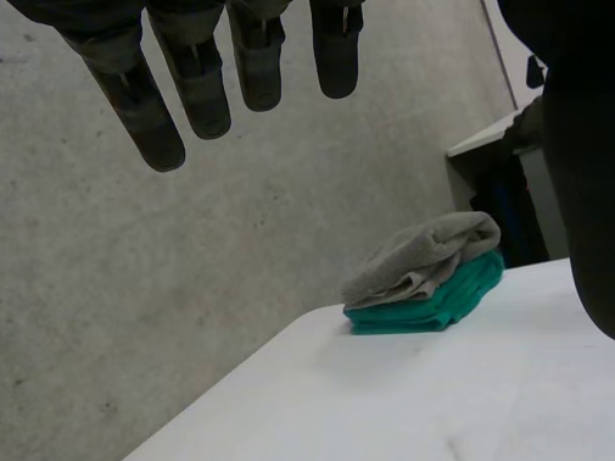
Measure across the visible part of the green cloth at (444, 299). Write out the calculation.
Real span ≈ 23.4 cm
Endpoints: (357, 333), (501, 277)
Span in the image = √((501 − 357)² + (333 − 277)²) = 155 px
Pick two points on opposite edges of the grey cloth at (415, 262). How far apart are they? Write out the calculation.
Real span ≈ 23.0 cm
Endpoints: (356, 308), (481, 212)
Span in the image = √((481 − 356)² + (308 − 212)²) = 158 px
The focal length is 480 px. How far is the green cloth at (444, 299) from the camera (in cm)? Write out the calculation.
Distance = focal length × real span ÷ span in the image = 480 × 23.4 ÷ 155 = 72.5 cm
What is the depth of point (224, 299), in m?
0.871
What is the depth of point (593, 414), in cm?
37.8
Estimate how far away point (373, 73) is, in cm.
145.4
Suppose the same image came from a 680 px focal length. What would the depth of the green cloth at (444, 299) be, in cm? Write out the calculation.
Distance = focal length × real span ÷ span in the image = 680 × 23.4 ÷ 155 = 102.7 cm
